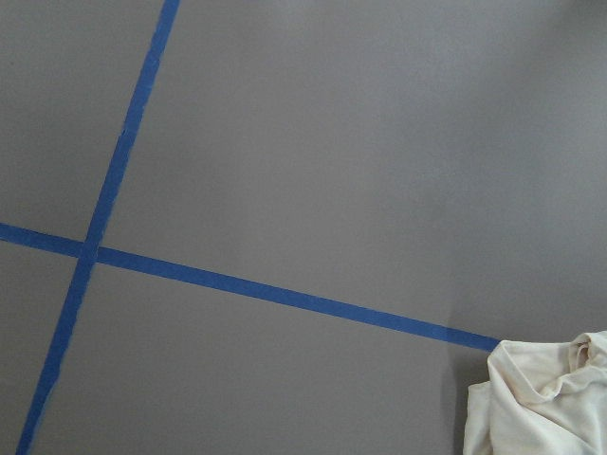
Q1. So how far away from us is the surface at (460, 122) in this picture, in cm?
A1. About 34.2 cm.

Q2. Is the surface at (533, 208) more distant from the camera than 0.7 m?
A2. No.

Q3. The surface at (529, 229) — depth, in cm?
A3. About 33.9 cm.

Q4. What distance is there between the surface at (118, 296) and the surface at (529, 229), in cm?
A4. About 29.7 cm.

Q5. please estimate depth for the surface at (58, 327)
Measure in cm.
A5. About 25.6 cm.

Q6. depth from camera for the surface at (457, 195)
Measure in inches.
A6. About 13.0 in.

